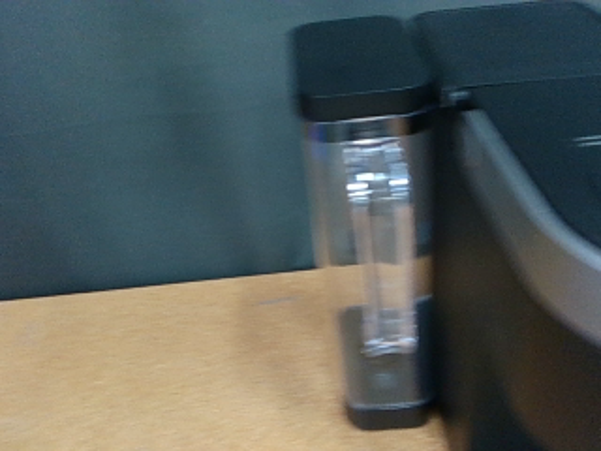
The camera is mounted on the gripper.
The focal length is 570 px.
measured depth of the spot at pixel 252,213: 62.3 cm
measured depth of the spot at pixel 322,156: 32.2 cm
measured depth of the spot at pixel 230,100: 55.4 cm
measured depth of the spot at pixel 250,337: 58.2 cm
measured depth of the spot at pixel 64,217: 61.4 cm
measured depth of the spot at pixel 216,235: 63.6 cm
